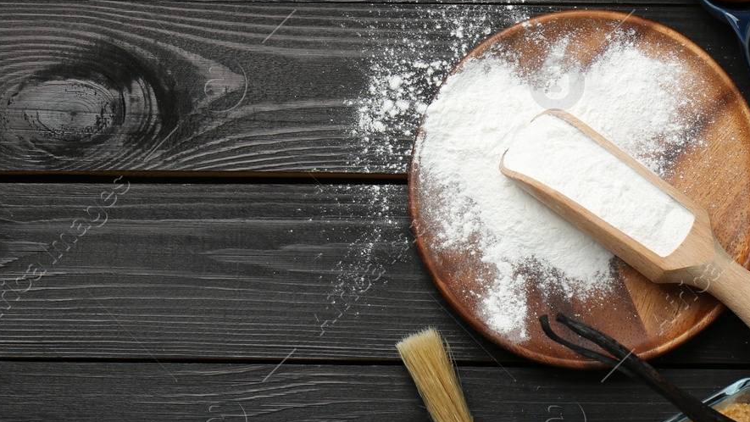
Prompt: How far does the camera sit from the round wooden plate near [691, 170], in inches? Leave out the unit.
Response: 16.4

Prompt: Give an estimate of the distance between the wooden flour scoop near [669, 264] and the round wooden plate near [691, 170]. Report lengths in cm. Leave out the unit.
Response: 5.4

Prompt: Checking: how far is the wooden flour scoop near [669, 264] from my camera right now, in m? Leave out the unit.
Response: 0.387

